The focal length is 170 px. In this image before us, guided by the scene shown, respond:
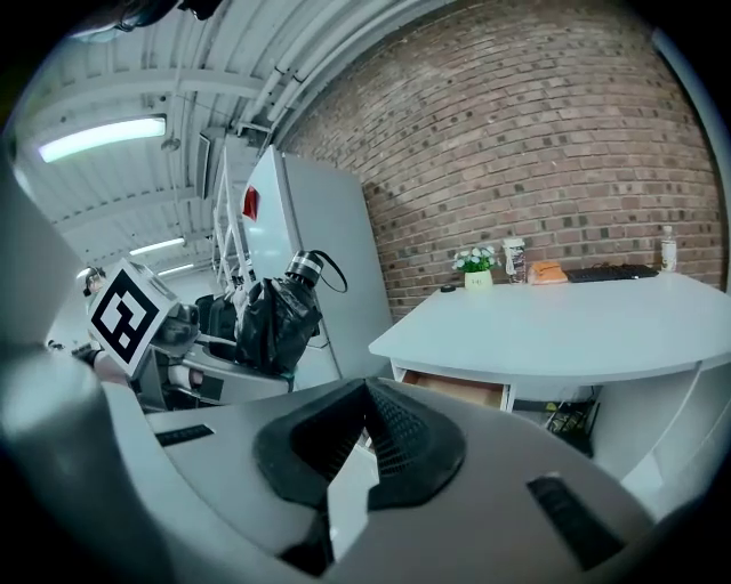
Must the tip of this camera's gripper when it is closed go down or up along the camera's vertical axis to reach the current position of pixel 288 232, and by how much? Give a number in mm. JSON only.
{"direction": "up", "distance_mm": 269}

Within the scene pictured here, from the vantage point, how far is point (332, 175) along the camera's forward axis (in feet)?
2.455

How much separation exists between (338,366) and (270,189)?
77.4 centimetres

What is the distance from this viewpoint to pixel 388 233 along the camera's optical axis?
3.181 feet

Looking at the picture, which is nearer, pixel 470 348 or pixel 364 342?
pixel 470 348

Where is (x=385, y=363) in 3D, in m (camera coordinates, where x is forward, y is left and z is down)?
(0.966, -0.114, 0.414)

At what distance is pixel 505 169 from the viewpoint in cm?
51.4

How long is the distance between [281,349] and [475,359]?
320 mm

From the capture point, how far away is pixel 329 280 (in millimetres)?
702

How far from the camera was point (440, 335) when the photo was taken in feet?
1.330

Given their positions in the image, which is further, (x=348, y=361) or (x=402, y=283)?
(x=402, y=283)

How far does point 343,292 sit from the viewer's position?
2.474 feet

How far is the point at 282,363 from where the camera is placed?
0.145 m

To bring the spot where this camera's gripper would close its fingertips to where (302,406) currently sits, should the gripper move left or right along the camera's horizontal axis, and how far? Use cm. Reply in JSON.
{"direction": "left", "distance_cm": 2.1}

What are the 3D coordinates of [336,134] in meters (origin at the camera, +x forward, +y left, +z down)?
(0.963, 0.211, -1.132)

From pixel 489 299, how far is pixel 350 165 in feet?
3.646

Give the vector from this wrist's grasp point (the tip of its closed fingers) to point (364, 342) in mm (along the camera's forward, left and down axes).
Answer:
(736, -2, 198)

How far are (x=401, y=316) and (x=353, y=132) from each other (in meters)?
1.252

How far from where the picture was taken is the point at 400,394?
3.29 inches

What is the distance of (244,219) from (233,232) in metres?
0.155

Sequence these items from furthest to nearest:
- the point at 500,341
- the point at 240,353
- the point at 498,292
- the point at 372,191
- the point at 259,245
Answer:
the point at 372,191, the point at 259,245, the point at 498,292, the point at 500,341, the point at 240,353

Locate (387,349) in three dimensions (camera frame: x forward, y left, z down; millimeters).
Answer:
(406, -53, 139)

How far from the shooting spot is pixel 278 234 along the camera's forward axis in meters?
0.603

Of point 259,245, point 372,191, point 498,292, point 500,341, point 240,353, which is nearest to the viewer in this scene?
point 240,353

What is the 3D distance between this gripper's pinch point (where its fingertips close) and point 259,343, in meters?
0.087

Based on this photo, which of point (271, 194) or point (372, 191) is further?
point (372, 191)

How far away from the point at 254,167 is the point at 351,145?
691mm
